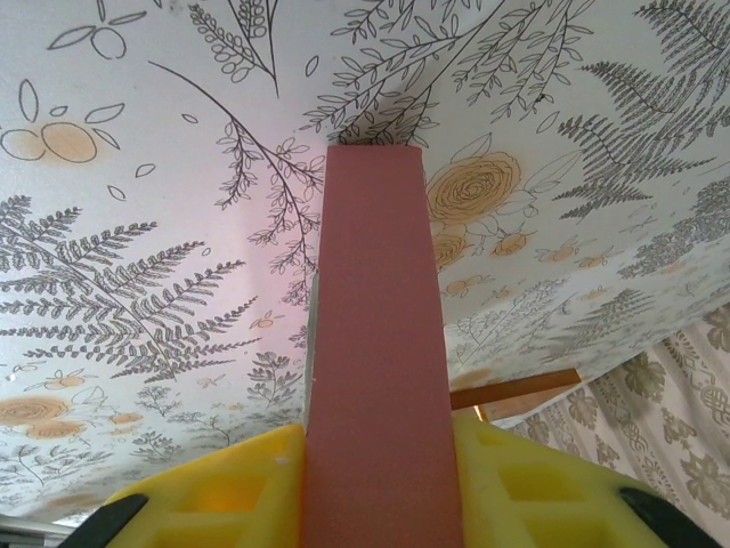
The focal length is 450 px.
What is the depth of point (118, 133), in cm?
11.1
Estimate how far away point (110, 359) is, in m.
0.208
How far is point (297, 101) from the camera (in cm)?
11.7
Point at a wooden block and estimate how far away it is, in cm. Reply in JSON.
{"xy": [381, 478], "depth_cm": 7.5}
